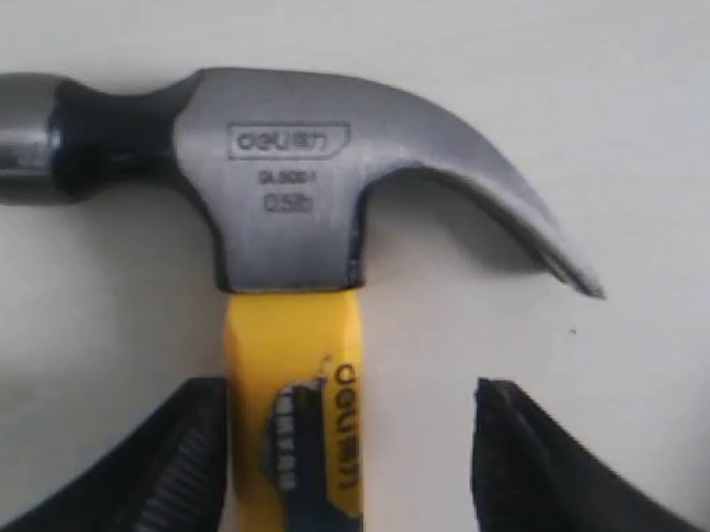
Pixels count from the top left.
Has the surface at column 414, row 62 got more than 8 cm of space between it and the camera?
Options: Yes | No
Yes
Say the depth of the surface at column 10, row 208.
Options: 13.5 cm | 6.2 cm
13.5 cm
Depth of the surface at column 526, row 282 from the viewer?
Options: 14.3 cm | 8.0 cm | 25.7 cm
14.3 cm
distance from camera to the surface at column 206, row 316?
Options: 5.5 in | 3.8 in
5.5 in
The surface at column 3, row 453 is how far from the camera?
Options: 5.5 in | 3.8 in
5.5 in
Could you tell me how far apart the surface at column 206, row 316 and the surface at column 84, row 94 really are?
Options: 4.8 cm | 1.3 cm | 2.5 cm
4.8 cm
